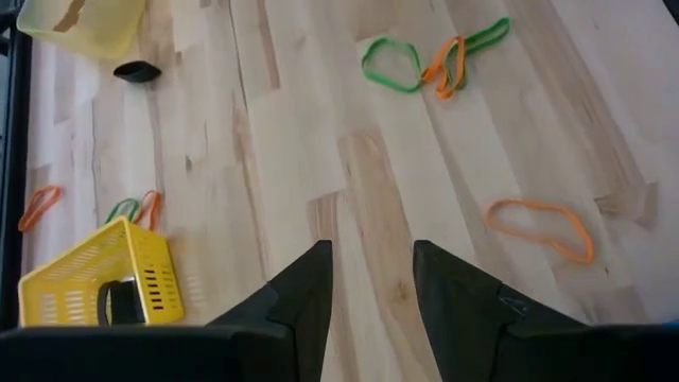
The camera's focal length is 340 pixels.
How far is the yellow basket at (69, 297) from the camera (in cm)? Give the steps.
True size ≈ 14.2 cm
Edges: (32, 271), (172, 270)
Size in the image = √((172 - 32)² + (271 - 270)²) = 140 px
Distance = focal length × true size / size in the image = 340 × 14.2 / 140 = 34.5 cm
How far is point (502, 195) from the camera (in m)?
0.267
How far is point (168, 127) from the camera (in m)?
0.404
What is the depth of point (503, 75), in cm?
28.5
